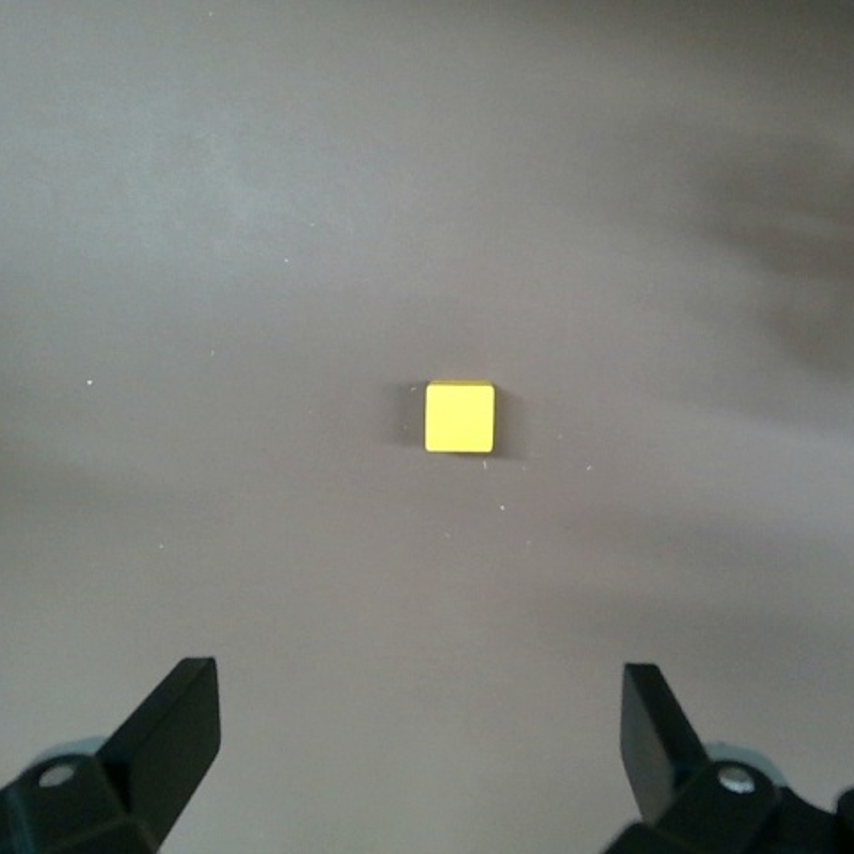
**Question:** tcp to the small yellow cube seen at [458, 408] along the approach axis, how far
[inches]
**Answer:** 13.9 inches

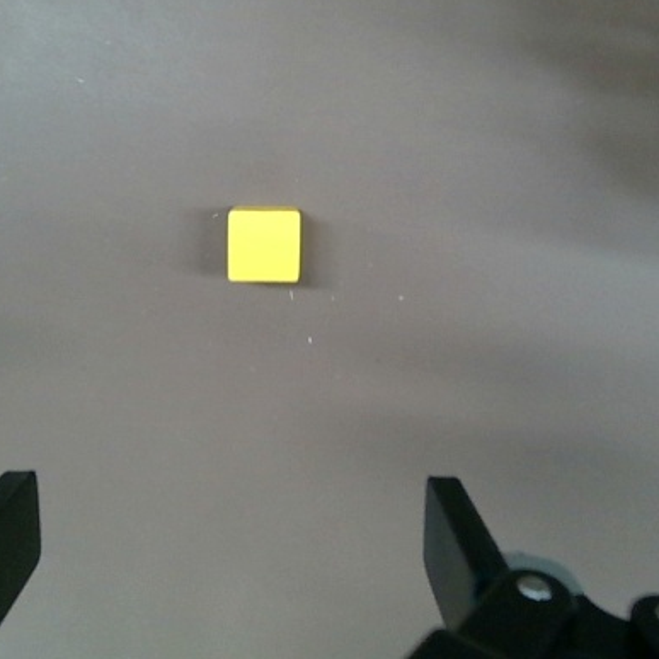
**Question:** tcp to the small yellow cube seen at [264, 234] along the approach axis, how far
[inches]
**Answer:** 11.9 inches

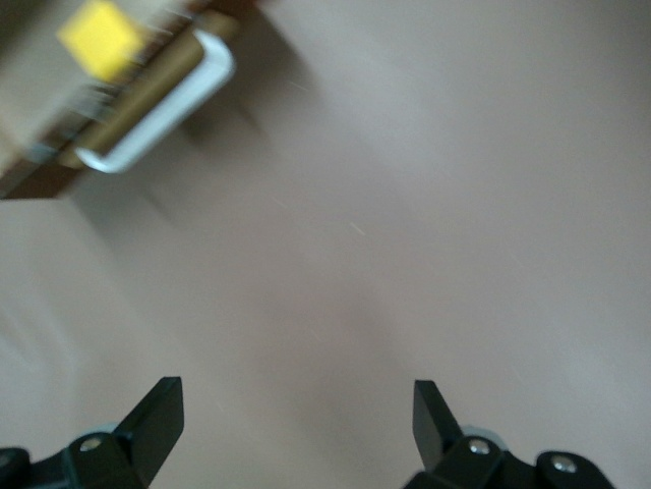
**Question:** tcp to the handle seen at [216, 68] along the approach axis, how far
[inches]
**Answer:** 9.1 inches

